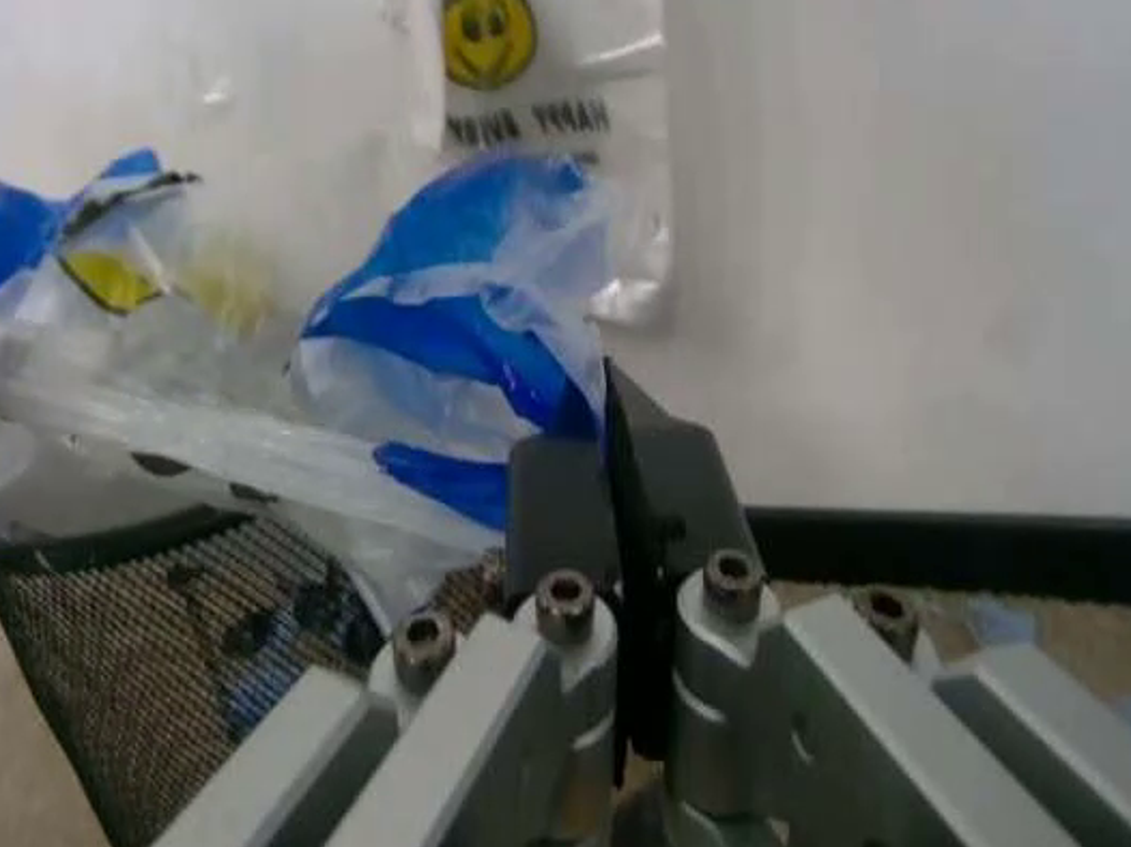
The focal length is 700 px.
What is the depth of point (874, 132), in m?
0.447
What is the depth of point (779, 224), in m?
0.485
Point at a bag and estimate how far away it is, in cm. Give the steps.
Position in the image: (523, 1)
Edges: (408, 108), (662, 98)
Size in the image = sqrt((662 - 408)**2 + (108 - 98)**2) = 254 px
Physical size ~ 18.7 cm
Depth = focal length * physical size / size in the image = 700 * 18.7 / 254 = 51.5 cm
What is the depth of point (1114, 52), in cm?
38.8
